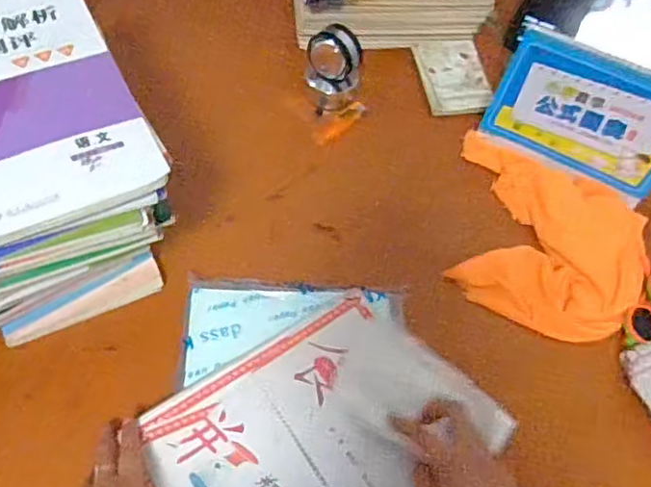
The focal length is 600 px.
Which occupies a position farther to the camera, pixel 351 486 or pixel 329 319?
pixel 329 319

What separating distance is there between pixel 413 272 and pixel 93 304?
36.5cm

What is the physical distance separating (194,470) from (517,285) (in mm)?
398

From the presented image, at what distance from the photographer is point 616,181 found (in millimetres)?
732

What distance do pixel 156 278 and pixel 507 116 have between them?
1.515 ft

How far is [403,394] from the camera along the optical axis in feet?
1.940

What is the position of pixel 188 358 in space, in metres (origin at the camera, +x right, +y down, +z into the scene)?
(-0.140, 0.117, 0.605)

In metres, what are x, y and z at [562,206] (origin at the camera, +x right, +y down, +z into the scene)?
(0.280, -0.044, 0.729)

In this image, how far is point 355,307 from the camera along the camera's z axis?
0.628 metres

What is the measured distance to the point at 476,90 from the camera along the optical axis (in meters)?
0.812

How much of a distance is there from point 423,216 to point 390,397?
25.0 cm

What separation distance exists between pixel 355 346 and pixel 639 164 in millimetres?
389

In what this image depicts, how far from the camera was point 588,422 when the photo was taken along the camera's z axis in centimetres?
64.1

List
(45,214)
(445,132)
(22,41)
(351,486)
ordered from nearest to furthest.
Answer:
(45,214) < (22,41) < (351,486) < (445,132)

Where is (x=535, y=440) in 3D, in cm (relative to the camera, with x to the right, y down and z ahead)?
(22.3, 20.9, 66.1)

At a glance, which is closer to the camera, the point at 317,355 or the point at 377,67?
the point at 317,355

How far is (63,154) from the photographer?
1.457 ft

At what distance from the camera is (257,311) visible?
0.635m

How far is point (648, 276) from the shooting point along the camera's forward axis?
70.6 centimetres

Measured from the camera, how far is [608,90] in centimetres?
67.0

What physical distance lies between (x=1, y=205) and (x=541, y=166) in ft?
1.961

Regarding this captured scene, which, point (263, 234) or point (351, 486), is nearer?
point (351, 486)

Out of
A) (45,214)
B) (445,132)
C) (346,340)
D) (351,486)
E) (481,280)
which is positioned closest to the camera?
(45,214)
